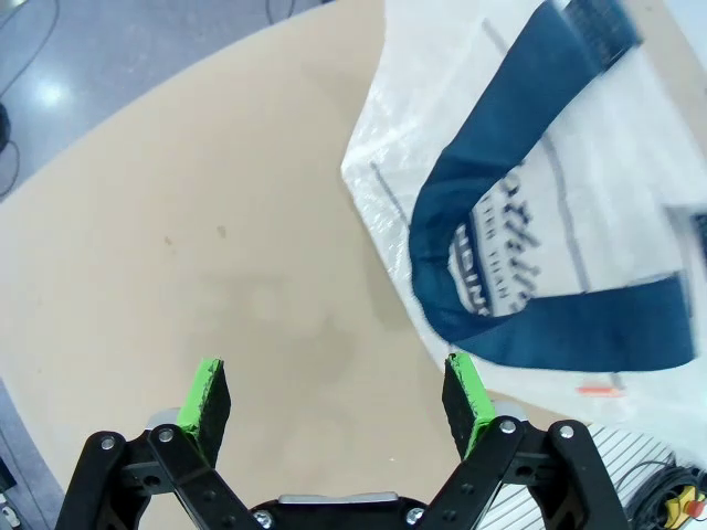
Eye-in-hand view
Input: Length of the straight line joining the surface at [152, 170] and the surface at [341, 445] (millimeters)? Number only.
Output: 363
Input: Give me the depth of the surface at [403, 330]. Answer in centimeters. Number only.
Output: 40.3
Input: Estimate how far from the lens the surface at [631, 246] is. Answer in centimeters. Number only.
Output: 14.0
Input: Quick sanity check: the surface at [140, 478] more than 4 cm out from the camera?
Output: Yes
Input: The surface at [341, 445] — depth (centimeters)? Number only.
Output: 39.4
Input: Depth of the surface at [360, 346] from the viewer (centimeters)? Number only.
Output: 39.9
